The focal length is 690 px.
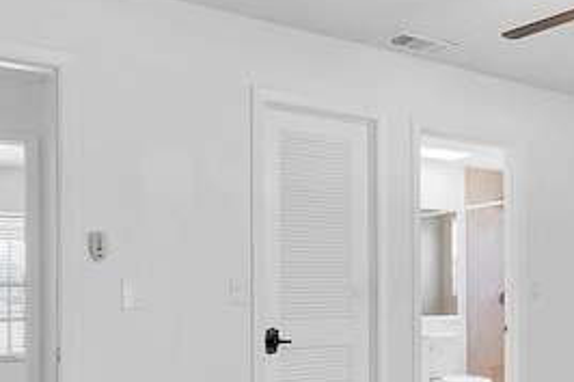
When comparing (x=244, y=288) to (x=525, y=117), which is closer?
(x=244, y=288)

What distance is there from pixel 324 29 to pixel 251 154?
712mm

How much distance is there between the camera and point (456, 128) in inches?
152

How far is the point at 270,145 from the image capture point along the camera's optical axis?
349 centimetres

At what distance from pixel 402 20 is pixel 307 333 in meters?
1.57

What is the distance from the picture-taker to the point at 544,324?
4016 millimetres

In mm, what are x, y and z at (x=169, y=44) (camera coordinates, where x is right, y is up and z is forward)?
(-469, 606, 3239)

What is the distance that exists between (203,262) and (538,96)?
235cm

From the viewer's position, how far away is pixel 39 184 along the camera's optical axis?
451cm

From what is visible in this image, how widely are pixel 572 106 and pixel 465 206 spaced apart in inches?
70.3

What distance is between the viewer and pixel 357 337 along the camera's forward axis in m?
3.57

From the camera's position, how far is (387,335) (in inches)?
139

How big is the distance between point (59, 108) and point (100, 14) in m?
0.43

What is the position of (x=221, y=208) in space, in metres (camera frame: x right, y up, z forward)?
(-0.27, -0.09, 3.23)

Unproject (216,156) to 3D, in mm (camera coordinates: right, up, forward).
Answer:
(-289, 140, 3251)

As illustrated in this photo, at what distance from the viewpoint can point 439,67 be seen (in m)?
3.86

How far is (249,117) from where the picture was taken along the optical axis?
3341mm

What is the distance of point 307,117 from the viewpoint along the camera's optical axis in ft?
11.8

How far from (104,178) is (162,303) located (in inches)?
21.9

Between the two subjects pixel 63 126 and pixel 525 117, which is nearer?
pixel 63 126

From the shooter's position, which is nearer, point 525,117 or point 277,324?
point 277,324
